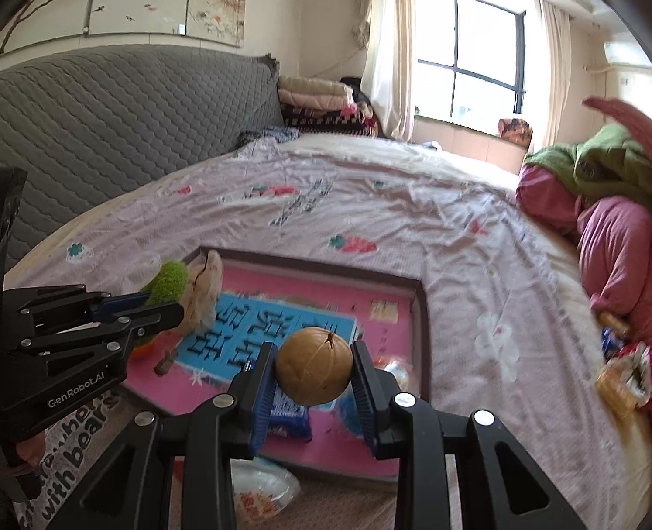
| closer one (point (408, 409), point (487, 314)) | point (408, 409) |
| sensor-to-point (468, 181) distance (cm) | 76 |
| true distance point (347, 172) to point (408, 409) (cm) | 74 |
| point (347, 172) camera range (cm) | 73 |
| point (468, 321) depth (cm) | 28 |
